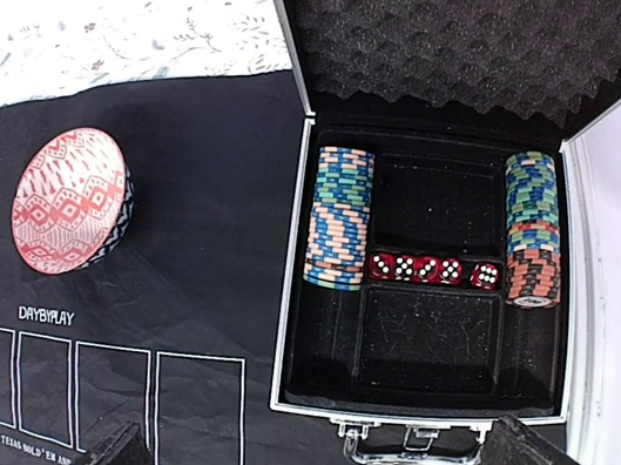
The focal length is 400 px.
Where along the depth axis is point (68, 67), counting from the camera?
Answer: 37.3 centimetres.
Report the depth value at point (146, 110).
Answer: 34.0 centimetres.
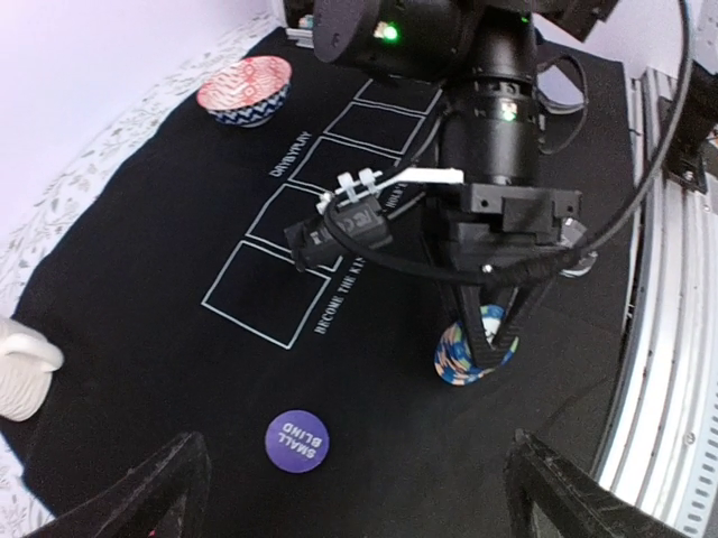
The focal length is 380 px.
Where along the depth axis is point (255, 288), counting from the camera?
Answer: 32.4 centimetres.
Report the depth value at point (445, 94).
Answer: 19.5 centimetres.
